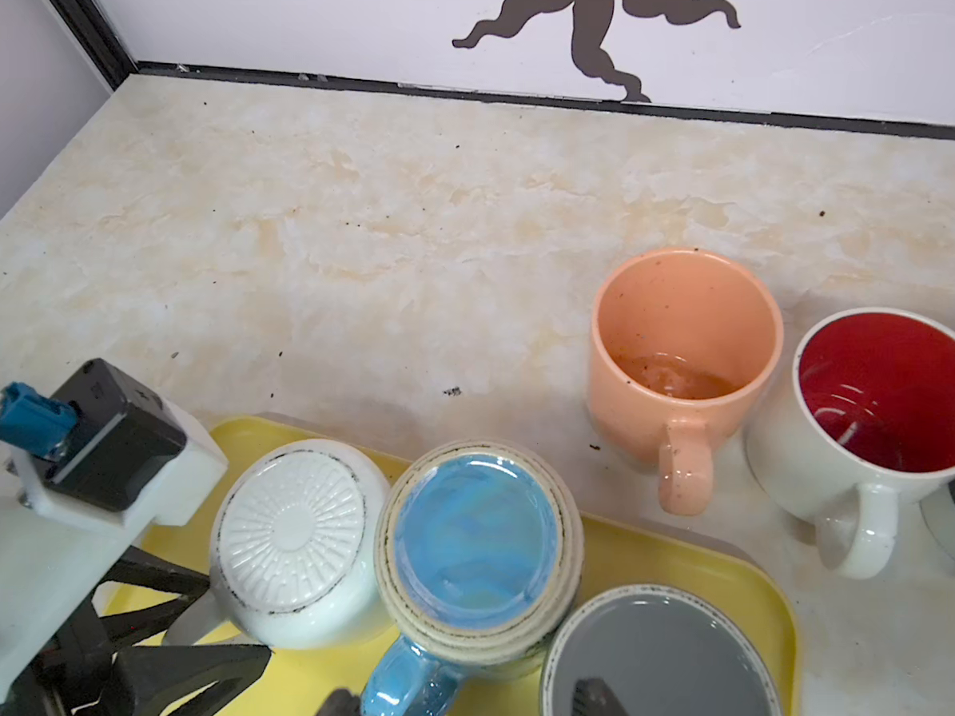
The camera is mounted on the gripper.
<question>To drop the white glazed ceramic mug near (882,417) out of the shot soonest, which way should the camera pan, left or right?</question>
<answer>Left</answer>
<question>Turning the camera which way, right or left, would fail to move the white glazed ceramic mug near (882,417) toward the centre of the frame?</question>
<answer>Left</answer>
